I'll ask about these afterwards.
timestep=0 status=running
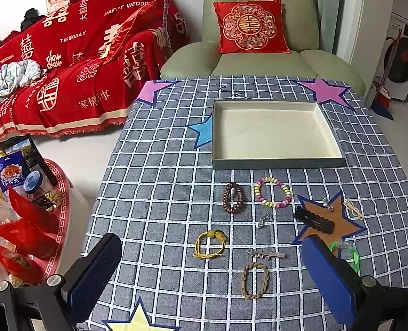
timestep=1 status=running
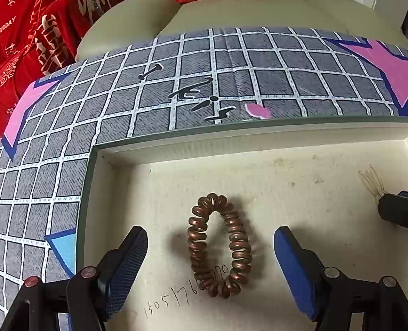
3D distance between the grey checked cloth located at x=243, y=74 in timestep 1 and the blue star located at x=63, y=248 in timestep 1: 23.4 cm
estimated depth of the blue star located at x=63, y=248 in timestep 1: 14.2 cm
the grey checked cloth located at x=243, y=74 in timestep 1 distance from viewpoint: 20.4 cm
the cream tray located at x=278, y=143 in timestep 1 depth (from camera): 15.2 cm
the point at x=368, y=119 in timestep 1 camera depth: 12.9 cm
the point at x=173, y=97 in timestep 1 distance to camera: 19.8 cm
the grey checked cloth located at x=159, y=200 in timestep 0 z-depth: 41.1 cm
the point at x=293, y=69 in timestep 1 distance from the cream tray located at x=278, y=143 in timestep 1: 11.0 cm
